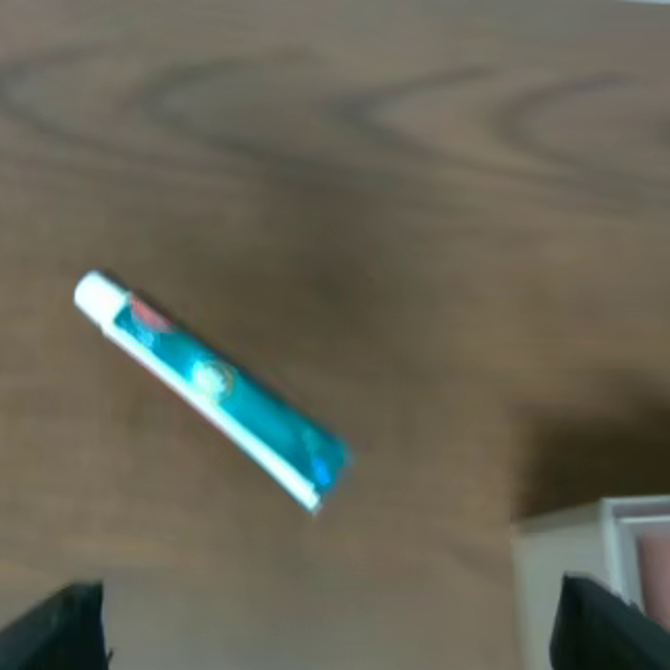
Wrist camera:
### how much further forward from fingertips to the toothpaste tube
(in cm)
Looks like 20.2 centimeters.

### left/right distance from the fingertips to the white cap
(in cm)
10.2 centimeters to the left, approximately.

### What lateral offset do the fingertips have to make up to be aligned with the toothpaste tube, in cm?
About 4.1 centimeters to the left.

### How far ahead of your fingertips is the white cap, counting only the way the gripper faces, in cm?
About 23.1 centimeters along the axis.

